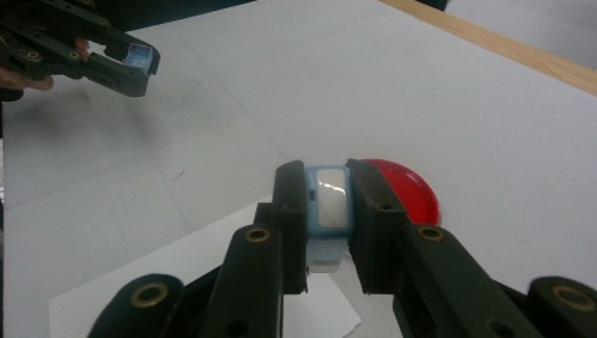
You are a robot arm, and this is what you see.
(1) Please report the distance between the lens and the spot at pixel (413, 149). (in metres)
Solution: Roughly 0.257 m.
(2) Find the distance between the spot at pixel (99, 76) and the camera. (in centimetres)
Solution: Roughly 22.3 cm.
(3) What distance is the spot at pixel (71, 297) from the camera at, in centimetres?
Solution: Roughly 17.9 cm.
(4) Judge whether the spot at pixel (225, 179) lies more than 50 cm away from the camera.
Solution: No.
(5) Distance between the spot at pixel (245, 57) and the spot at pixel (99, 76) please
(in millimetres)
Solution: Roughly 174 mm.
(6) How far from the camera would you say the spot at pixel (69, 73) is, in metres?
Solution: Roughly 0.216 m.
